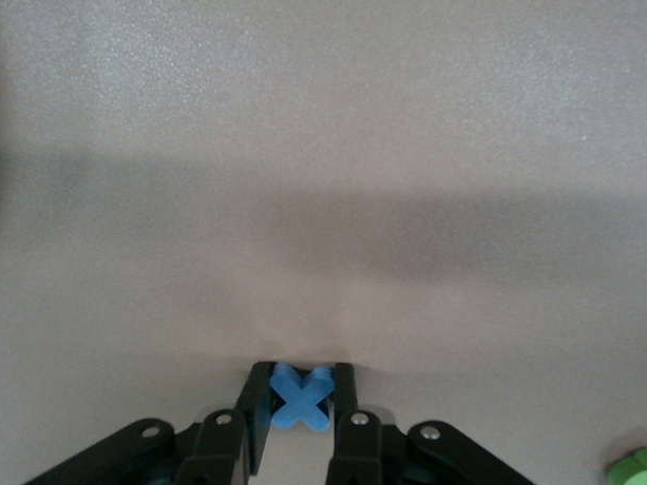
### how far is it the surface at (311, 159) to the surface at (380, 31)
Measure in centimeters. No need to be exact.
Approximately 4 cm.

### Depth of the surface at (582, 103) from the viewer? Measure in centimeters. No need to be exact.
Estimated at 13 cm.

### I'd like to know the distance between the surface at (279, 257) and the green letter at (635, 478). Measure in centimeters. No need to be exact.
Looks like 16 cm.

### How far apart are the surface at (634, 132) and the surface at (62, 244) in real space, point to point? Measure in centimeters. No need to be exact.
Close to 20 cm.

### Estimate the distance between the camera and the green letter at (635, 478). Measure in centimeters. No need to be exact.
That's 15 cm.

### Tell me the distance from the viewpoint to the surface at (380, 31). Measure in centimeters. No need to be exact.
Maybe 13 cm.

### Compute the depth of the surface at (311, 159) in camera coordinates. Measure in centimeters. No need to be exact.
About 14 cm from the camera.

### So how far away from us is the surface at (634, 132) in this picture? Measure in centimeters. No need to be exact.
It's about 13 cm away.

